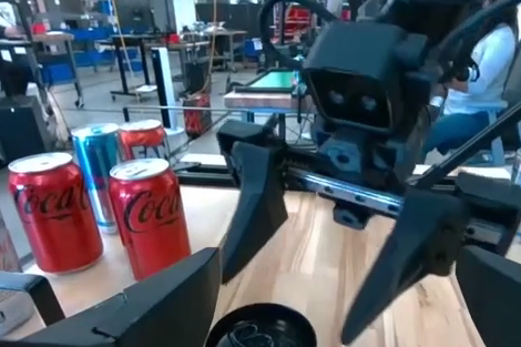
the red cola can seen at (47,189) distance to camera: 13.7in
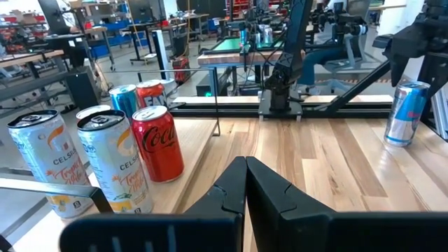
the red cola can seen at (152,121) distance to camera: 13.4in
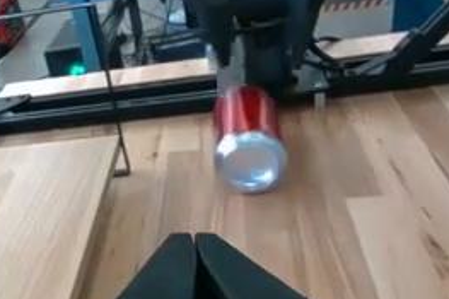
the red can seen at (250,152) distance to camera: 19.0in
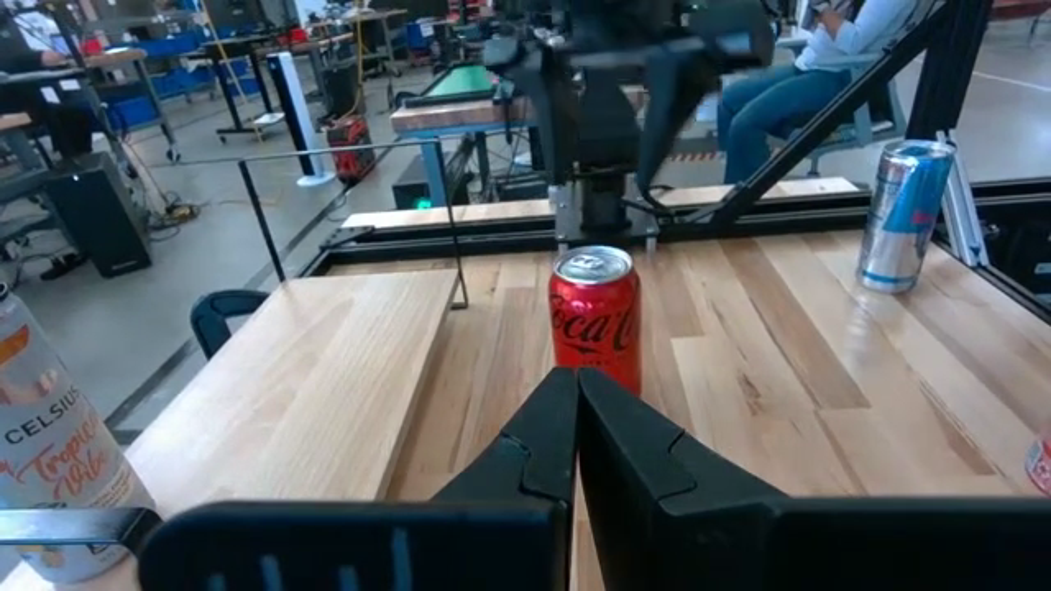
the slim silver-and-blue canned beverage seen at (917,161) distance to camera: 17.7in
